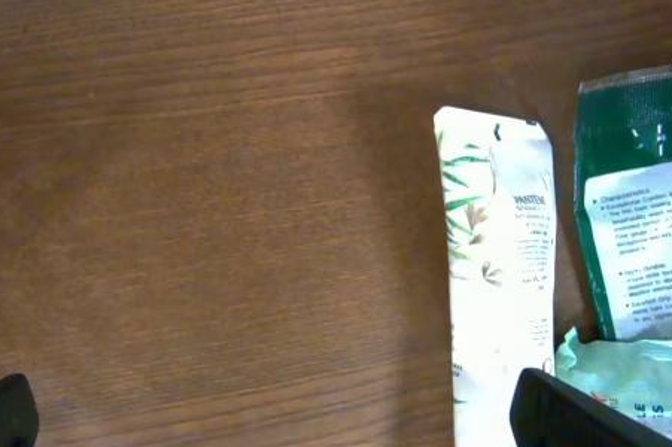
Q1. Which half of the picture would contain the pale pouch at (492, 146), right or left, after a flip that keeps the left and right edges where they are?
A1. right

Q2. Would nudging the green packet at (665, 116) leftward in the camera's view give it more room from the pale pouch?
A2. no

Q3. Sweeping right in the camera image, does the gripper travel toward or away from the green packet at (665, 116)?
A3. toward

